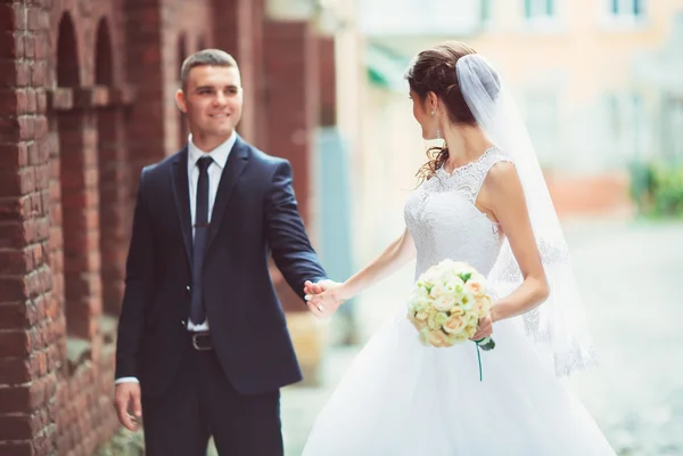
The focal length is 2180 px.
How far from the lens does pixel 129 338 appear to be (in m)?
7.98

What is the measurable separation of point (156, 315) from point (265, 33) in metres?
11.0

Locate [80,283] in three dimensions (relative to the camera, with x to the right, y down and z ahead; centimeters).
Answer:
(-135, 29, 1129)

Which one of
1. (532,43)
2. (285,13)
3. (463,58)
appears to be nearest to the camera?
(463,58)

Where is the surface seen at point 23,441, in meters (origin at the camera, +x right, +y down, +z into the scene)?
(-1.21, 0.81, 8.33)

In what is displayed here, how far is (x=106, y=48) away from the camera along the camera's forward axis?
12183 millimetres

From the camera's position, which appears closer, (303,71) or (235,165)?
(235,165)

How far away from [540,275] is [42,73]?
260cm

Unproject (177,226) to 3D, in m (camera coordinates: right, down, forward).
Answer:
(-0.59, -0.01, 7.88)

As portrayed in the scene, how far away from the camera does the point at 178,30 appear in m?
13.8

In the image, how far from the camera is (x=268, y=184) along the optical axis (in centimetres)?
802

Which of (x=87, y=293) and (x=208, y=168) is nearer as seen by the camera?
(x=208, y=168)

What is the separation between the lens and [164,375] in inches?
307

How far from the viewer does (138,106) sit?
12.8m

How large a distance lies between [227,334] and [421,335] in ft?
4.16

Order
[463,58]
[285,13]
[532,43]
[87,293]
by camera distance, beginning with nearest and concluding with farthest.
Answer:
[463,58]
[87,293]
[285,13]
[532,43]

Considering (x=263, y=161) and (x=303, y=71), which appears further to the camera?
(x=303, y=71)

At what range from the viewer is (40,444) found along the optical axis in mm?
8535

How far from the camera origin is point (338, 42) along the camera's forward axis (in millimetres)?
25545

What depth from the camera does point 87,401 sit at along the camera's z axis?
11.2 metres

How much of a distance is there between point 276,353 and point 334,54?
638 inches

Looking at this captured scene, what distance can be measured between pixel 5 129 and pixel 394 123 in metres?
47.6

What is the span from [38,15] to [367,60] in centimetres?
3395
